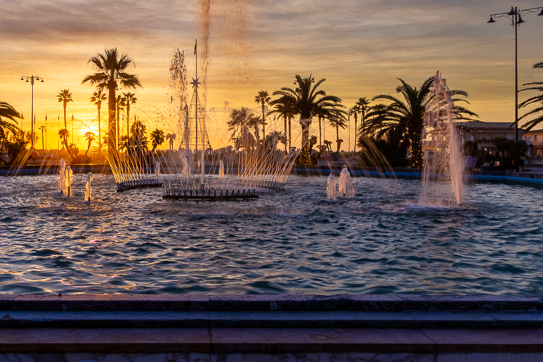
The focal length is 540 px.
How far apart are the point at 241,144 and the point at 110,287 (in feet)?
93.1

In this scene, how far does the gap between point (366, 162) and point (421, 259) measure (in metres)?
35.2

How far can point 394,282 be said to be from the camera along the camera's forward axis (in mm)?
7455

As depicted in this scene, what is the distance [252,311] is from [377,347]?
989 mm

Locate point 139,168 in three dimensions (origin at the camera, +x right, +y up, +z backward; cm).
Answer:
(-1129, 101, -4493)

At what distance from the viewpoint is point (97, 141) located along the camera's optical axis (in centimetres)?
6532

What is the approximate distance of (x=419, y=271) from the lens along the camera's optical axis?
8192mm

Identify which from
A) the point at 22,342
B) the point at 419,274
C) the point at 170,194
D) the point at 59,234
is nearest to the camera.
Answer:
the point at 22,342

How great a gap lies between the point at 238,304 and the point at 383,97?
36.9 metres

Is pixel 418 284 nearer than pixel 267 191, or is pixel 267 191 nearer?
pixel 418 284

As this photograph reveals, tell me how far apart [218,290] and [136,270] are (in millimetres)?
1650

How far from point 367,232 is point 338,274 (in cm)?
410

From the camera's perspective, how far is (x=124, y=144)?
6434 centimetres

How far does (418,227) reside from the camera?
12.7m

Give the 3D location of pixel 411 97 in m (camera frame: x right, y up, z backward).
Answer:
(9.63, 5.89, -38.92)

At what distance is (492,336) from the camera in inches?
127

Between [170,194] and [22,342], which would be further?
[170,194]

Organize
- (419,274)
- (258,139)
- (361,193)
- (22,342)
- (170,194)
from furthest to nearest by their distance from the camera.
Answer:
(258,139) > (361,193) > (170,194) > (419,274) > (22,342)

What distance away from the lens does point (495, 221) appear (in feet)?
46.2

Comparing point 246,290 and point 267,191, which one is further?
point 267,191

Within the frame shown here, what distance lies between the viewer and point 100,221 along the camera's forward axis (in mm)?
12869

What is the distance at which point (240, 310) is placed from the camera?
3.70 metres

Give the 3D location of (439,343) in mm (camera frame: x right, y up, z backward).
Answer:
(850, -832, -2988)
